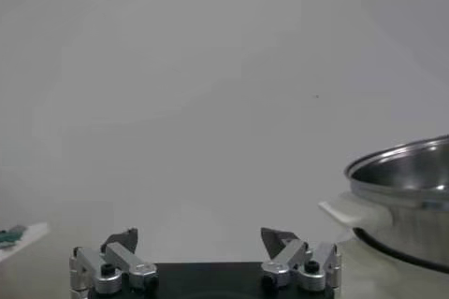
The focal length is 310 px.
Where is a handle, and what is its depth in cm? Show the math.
Location: (356, 213)
Edge pixels: (328, 201), (389, 226)
Span in pixels = √((389 - 328)² + (226 - 201)²) = 66 px
True span ≈ 7.1 cm
Distance from the camera = focal length · true span / span in pixels = 310 · 7.1 / 66 = 33.3 cm
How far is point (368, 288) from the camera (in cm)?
49.4
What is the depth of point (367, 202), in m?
0.322
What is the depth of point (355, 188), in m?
0.344
